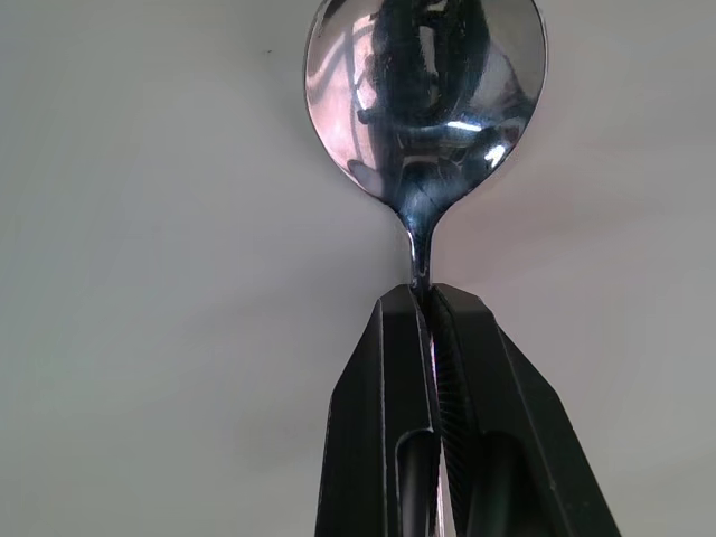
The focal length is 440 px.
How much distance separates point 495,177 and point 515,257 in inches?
0.76

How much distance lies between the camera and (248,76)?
9.0 cm

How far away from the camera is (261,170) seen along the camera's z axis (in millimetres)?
95

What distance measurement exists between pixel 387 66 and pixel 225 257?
0.052 meters

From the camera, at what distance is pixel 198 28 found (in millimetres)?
86

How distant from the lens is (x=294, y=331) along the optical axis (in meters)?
0.102

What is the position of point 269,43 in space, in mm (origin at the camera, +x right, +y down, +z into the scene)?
(-17, -46, 89)

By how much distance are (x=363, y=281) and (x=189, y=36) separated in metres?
0.062

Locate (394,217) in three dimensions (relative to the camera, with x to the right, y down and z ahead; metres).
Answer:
(0.010, -0.012, 0.101)

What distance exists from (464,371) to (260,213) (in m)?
0.055

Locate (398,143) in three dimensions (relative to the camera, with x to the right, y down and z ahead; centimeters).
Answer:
(1.0, -2.5, 9.0)

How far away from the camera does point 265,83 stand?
91mm

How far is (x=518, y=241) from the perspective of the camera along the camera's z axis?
0.103m

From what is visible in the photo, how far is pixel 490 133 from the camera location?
9.1 centimetres

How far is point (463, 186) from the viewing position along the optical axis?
0.305 feet

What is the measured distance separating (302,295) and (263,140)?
0.035 metres

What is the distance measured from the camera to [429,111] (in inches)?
3.47

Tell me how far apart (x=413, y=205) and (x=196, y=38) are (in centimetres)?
5.4
